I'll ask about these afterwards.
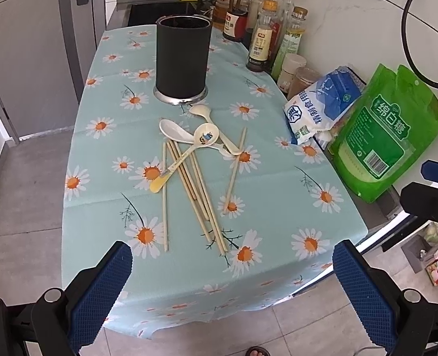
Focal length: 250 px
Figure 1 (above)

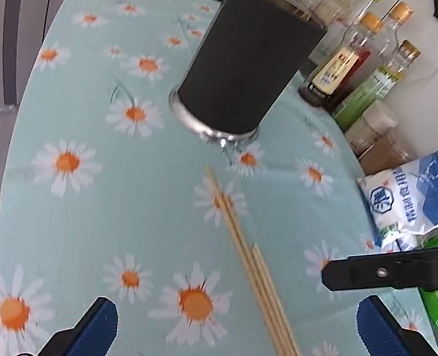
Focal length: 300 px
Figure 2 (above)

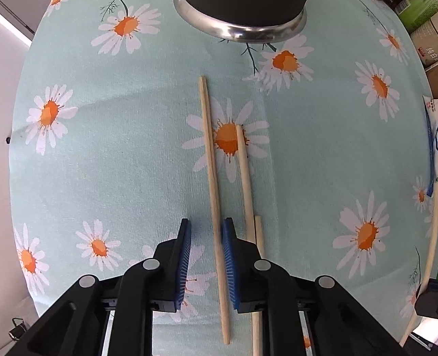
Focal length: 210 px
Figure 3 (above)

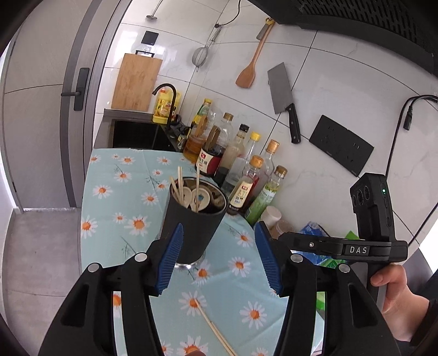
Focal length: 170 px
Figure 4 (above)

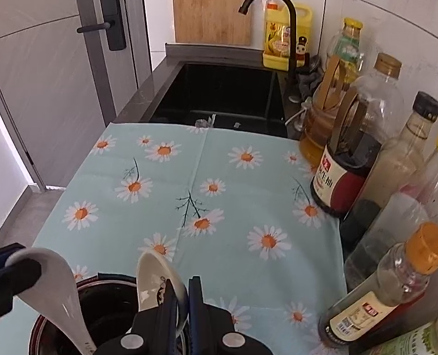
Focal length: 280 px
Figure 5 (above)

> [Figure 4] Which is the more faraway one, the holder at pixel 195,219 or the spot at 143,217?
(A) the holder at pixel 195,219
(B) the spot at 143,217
B
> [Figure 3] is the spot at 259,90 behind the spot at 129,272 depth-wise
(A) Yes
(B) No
A
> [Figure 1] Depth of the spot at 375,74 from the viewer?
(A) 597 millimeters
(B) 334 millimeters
B
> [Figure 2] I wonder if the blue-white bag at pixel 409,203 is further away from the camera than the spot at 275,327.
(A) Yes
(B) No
A
